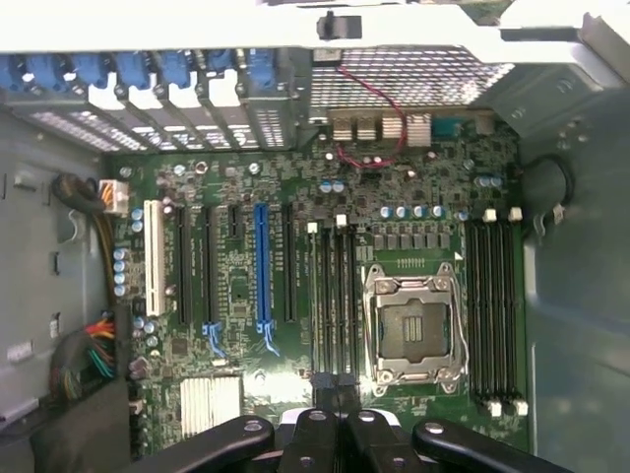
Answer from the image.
the motherboard @ (236, 356) range from camera (centimetres) = 30.5
point (584, 335) z-depth (centimetres) = 25.0
point (248, 220) distance from lens (centimetres) = 30.7
point-to-point distance point (422, 142)–the motherboard @ (236, 356) (centimetres) = 21.6
point (601, 316) depth beyond point (544, 72) (centimetres) = 3.4
which farther point (30, 268) or point (527, 152) = point (527, 152)
